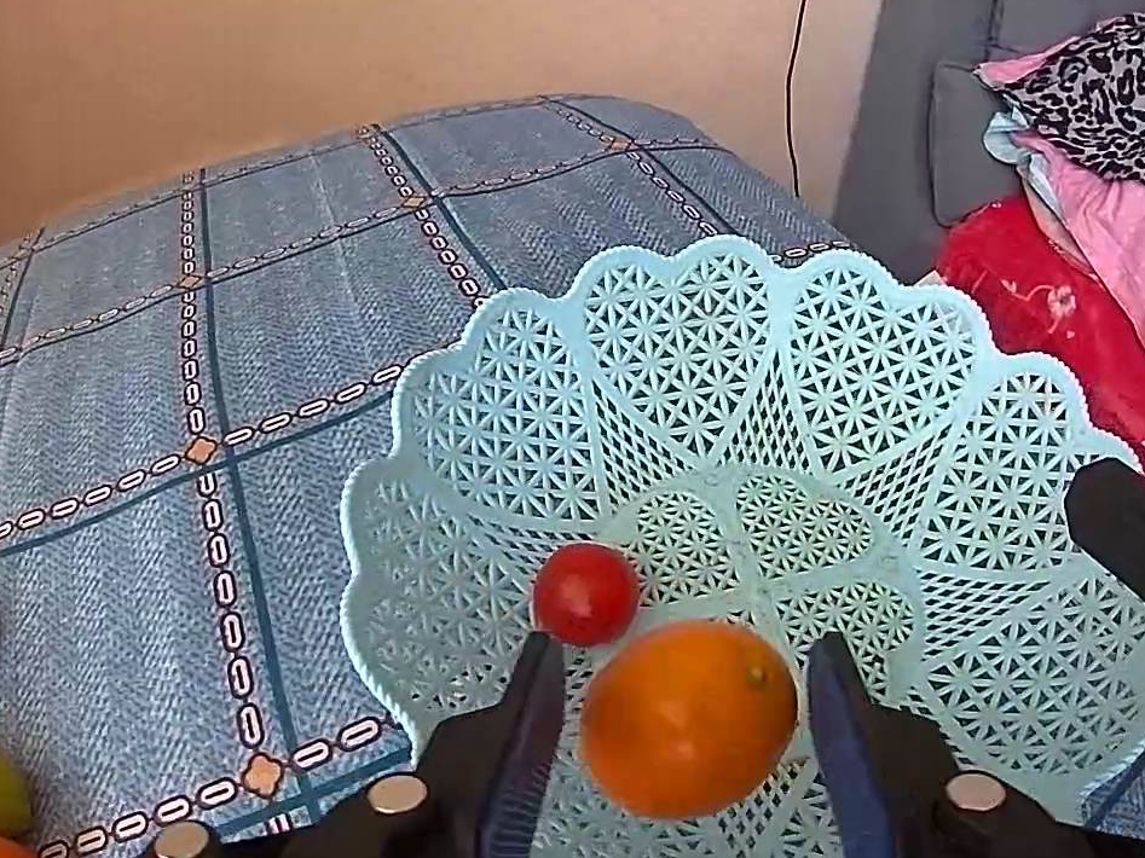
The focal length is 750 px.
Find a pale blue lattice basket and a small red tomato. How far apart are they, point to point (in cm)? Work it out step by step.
Pale blue lattice basket: pixel (810, 354), depth ≈ 25.8 cm
Small red tomato: pixel (583, 592), depth ≈ 19.3 cm
Offset in the image plane ≈ 10.2 cm
Depth offset = 25.8 − 19.3 = 6.5 cm
Straight-line distance = √(offset in the image plane² + depth offset²) = √(10.2² + 6.5²) = 12.1 cm
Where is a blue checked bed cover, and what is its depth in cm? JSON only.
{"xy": [85, 354], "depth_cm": 26.0}
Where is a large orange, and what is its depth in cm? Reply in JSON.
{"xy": [689, 737], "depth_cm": 10.9}
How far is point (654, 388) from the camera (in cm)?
25.4
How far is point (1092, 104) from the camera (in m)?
1.093
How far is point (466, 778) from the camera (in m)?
0.083
